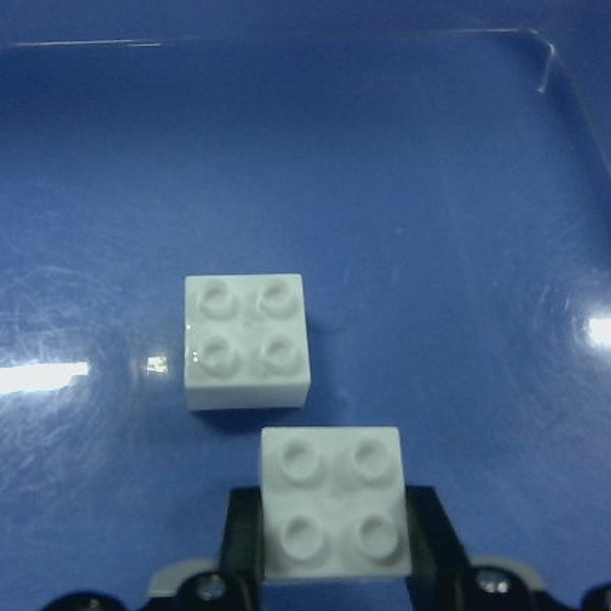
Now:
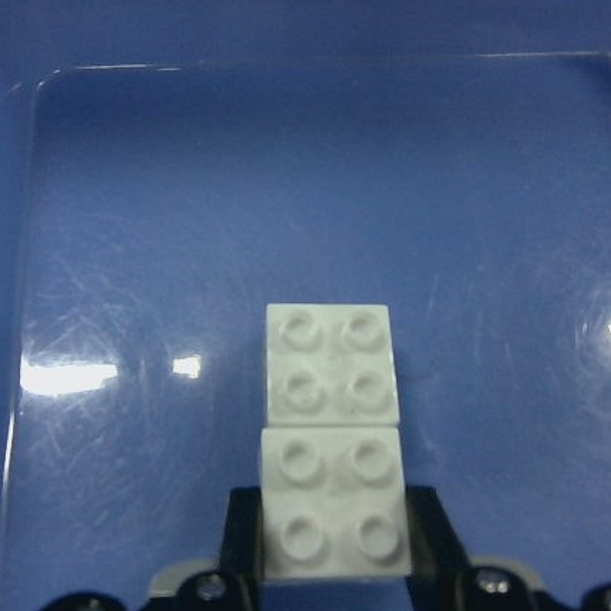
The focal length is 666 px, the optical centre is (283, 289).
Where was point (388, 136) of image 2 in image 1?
[316, 109]
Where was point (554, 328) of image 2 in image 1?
[467, 286]
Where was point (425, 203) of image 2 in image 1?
[349, 172]
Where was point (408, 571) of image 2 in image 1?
on the gripper
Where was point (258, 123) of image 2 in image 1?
[191, 98]
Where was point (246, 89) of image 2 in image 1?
[181, 65]
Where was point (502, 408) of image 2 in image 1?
[414, 360]
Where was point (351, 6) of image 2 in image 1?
out of view
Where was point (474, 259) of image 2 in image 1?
[393, 224]
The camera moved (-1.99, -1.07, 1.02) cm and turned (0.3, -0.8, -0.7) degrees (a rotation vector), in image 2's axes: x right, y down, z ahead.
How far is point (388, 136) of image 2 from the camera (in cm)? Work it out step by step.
Same point in image 1: (316, 109)
Lens distortion: small
Corrected for the turn = (316, 109) rotated by (-0.3, 0.8, 0.7) degrees = (327, 113)
Shift in x = 327 - 388 = -61 px
Pixels from centre = 327 - 283 = 44 px
Depth = (focal length * move right - pixels from centre * move ahead) / shift = (666 * (-1.99) - 44 * 1.02) / (-61) = (-1325.34 - 44.88) / (-61) = -1370.22 / (-61) = 22.5 cm
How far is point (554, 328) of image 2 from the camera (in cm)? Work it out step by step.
Same point in image 1: (467, 286)
Lens distortion: small
Corrected for the turn = (467, 286) rotated by (-0.3, 0.8, 0.7) degrees = (477, 292)
Shift in x = 477 - 554 = -77 px
Pixels from centre = 477 - 283 = 194 px
Depth = (focal length * move right - pixels from centre * move ahead) / shift = (666 * (-1.99) - 194 * 1.02) / (-77) = (-1325.34 - 197.88) / (-77) = -1523.22 / (-77) = 19.8 cm
